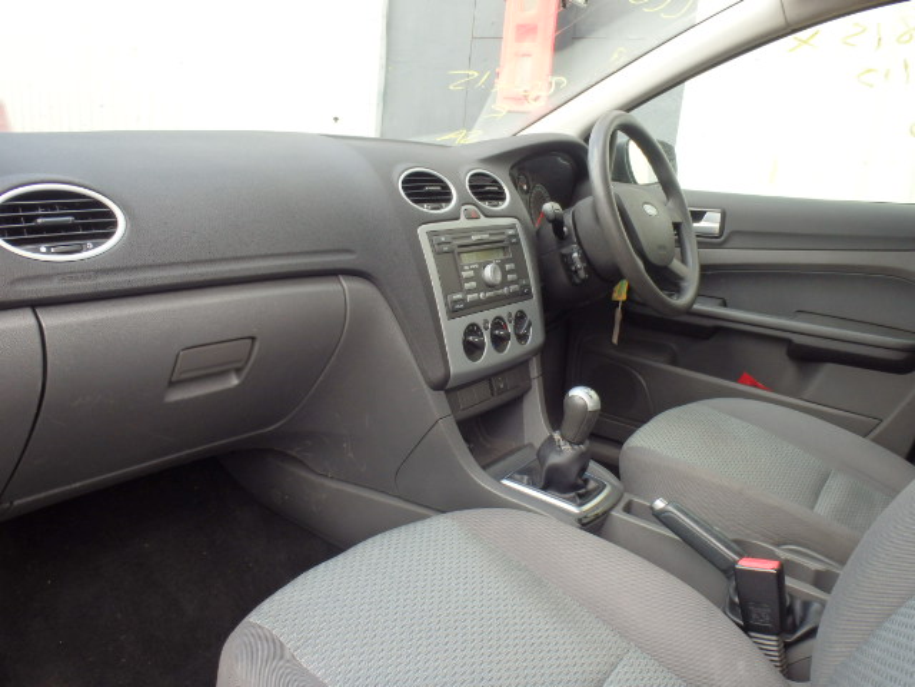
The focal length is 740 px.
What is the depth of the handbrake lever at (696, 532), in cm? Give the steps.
Edge pixels: (655, 500), (736, 564)
True span ≈ 11.8 cm
Apparent span = √((736 − 655)² + (564 − 500)²) = 103 px
Distance = focal length × true span ÷ apparent span = 740 × 11.8 ÷ 103 = 84.8 cm
